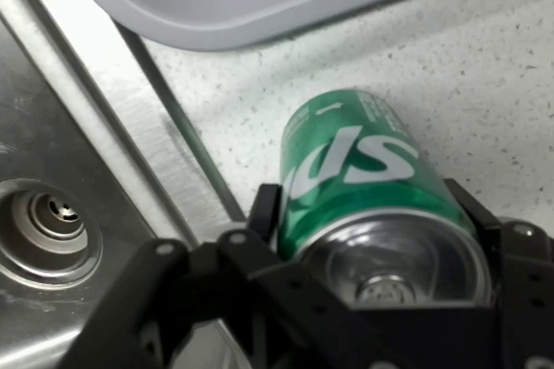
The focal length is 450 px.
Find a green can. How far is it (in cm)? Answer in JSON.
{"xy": [376, 228], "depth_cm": 12.2}
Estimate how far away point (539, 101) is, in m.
0.20
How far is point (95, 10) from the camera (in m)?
0.19
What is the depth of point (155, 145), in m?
0.21
